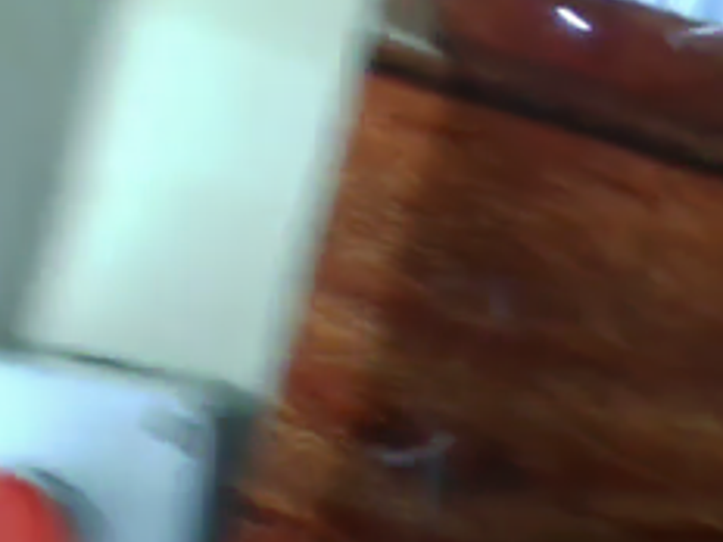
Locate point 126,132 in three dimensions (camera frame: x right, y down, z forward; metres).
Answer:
(-0.062, -0.036, 0.378)

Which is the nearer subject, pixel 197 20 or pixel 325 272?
pixel 197 20

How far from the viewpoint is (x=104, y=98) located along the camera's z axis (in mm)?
379

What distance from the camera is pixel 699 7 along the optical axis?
626 mm

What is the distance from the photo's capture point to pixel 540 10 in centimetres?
63.0

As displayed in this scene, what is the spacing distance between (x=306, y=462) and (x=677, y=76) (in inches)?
9.41

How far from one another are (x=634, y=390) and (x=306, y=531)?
0.528 ft

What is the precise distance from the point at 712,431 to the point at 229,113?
0.330m

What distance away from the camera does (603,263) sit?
625mm

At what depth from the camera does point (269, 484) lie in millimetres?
635

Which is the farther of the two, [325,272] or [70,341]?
[325,272]

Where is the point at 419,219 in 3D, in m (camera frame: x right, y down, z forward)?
(0.026, -0.023, 0.632)

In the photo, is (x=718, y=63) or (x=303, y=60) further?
(x=718, y=63)

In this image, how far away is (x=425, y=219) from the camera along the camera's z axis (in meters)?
0.632

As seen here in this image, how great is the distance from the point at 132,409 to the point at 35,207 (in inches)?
3.63

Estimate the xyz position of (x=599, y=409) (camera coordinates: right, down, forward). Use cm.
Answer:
(10.7, 6.2, 62.4)

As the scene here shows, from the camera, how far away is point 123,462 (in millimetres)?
310

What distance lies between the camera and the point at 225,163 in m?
0.377

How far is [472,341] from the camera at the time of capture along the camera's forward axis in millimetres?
629

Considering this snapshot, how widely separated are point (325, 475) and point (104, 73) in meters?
0.297

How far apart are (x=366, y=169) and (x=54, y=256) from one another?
0.888ft
